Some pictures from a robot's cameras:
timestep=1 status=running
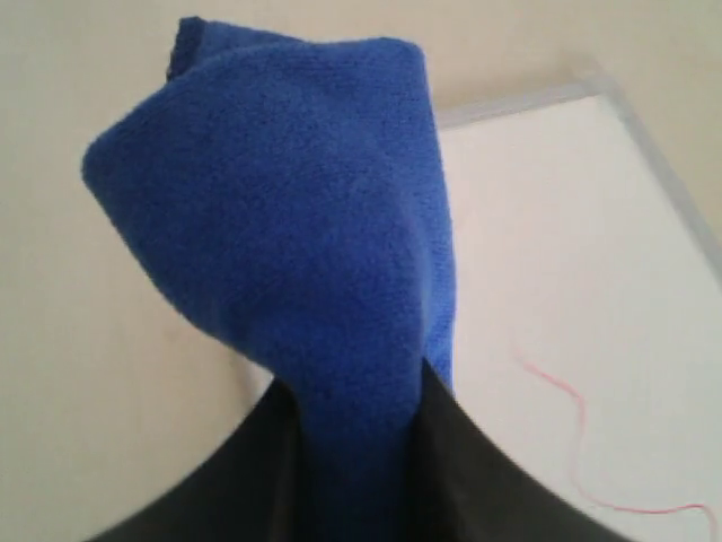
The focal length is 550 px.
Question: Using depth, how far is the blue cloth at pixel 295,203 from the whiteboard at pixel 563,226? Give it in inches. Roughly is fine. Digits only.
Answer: 12

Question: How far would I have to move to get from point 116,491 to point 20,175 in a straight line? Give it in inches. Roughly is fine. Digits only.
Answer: 6

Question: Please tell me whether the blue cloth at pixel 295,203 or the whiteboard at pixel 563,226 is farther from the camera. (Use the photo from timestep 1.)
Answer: whiteboard

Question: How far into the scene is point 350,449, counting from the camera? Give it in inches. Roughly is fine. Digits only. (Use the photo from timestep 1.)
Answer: 3

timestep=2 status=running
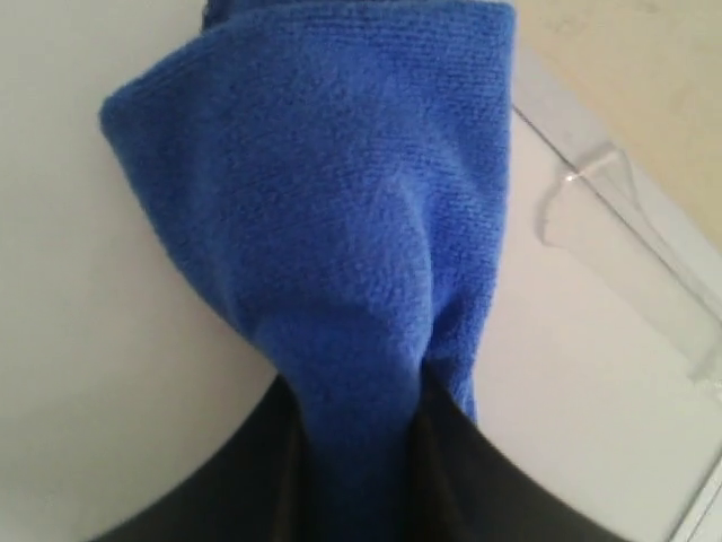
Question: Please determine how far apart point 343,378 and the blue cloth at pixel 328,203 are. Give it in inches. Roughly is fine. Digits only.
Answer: 1

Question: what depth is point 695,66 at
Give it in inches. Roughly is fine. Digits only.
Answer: 7

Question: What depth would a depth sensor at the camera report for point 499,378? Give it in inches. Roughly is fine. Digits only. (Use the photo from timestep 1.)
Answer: 12

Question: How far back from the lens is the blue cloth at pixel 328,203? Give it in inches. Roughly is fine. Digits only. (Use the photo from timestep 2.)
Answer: 3

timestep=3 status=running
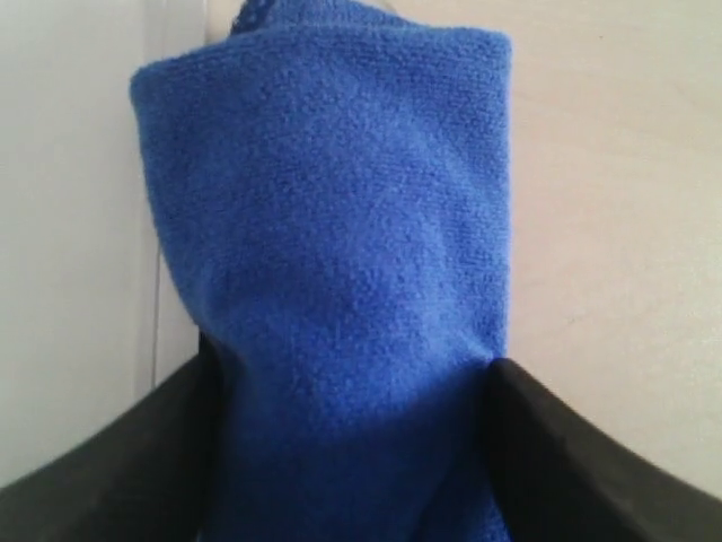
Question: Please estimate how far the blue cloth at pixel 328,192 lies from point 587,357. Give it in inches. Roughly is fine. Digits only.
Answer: 4

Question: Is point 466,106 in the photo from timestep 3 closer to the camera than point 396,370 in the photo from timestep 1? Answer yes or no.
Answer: no

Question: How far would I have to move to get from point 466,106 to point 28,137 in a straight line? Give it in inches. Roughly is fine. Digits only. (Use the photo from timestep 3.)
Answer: 4

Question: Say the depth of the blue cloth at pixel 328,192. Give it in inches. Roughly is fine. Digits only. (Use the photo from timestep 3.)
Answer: 4

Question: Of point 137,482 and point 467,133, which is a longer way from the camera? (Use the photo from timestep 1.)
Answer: point 467,133

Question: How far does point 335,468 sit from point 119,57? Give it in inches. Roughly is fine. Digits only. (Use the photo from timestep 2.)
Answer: 4

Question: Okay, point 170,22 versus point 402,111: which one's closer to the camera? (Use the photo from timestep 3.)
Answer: point 402,111

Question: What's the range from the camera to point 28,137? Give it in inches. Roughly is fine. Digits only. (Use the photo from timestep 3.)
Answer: 5

